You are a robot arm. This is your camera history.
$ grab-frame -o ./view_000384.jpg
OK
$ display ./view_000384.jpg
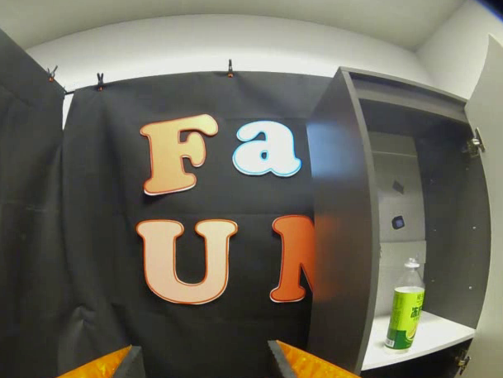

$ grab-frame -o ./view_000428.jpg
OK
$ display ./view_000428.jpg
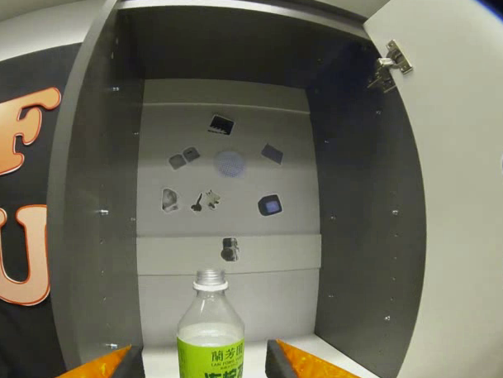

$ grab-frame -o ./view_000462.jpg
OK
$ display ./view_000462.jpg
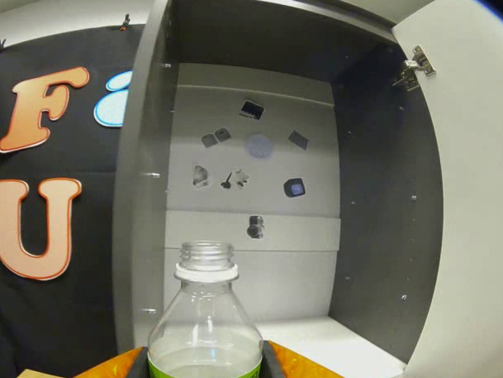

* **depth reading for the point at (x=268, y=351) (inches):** 4.6
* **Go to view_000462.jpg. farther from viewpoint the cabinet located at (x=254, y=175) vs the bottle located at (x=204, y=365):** cabinet
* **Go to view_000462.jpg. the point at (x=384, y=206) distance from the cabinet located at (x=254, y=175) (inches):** 9.8
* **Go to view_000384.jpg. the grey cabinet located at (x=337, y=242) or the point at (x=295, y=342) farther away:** point at (x=295, y=342)
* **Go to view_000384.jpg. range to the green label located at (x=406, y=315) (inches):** 14.9
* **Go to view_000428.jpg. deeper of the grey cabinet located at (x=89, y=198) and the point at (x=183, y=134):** point at (x=183, y=134)
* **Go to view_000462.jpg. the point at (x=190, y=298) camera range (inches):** 4.4
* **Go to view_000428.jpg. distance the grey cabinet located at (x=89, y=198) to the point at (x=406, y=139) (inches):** 14.5
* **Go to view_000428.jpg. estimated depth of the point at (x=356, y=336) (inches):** 13.5
